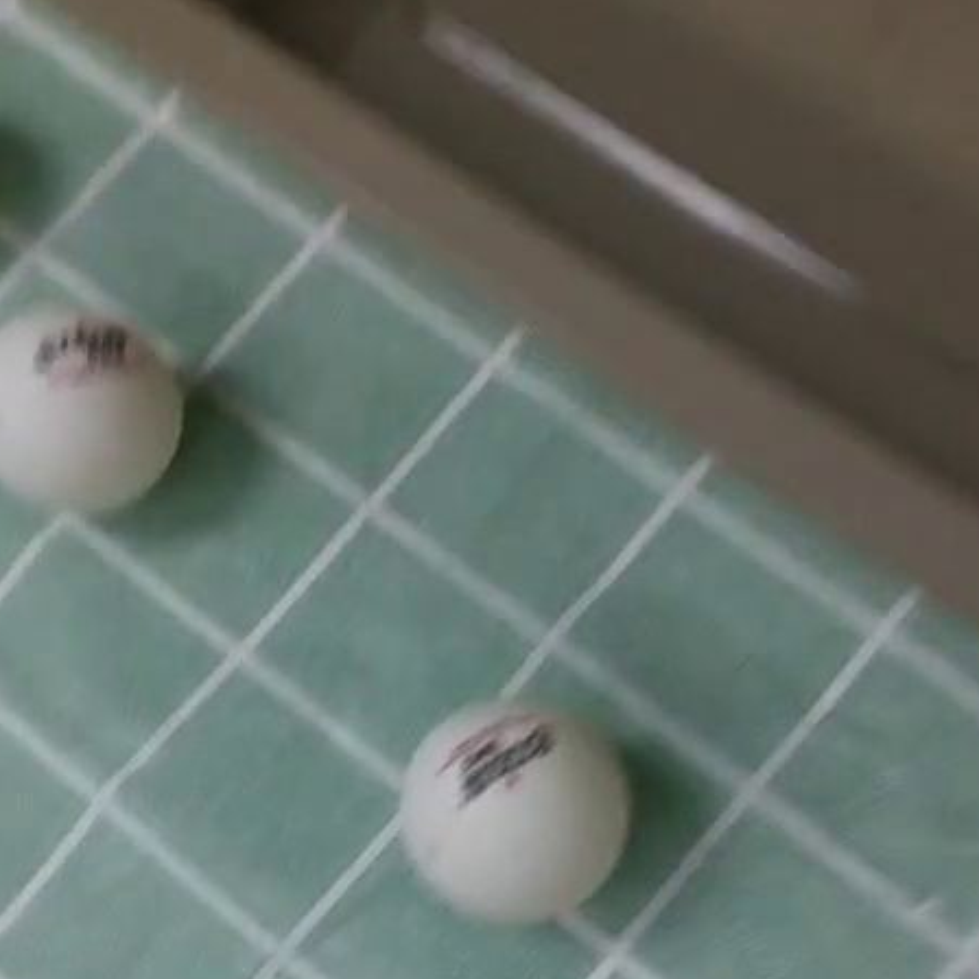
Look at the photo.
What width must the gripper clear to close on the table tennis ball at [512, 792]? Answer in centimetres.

3.9 centimetres

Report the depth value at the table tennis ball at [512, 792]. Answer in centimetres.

32.8 centimetres

